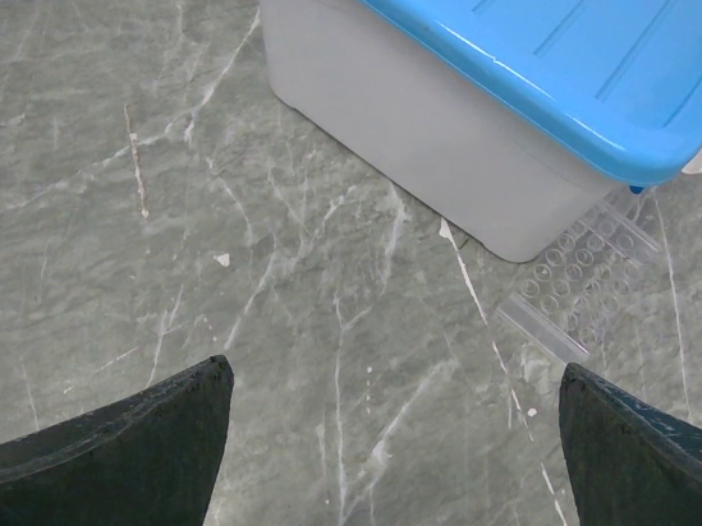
### Tell me how much farther the gripper must advance to line up with the blue lid. (Unit: cm)
Still 22.3 cm.

### What's the sideways correction so the jaws line up with the blue lid (cm)?
Close to 12.0 cm right.

